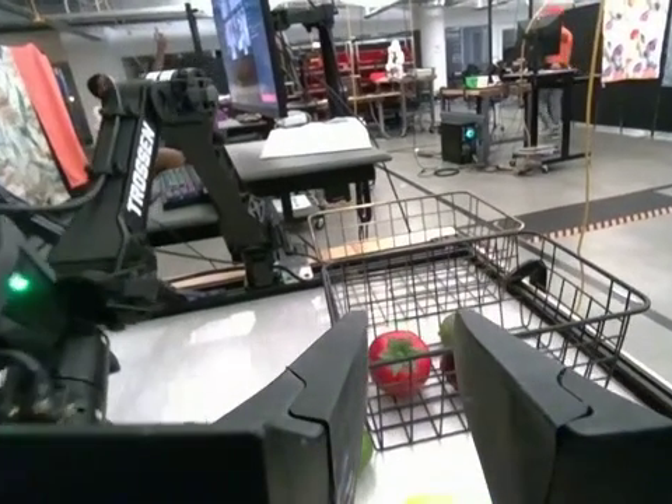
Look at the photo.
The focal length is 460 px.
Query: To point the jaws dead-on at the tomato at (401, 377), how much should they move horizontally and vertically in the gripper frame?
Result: 21 millimeters right, then 220 millimeters down
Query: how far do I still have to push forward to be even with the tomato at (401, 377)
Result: 289 millimeters
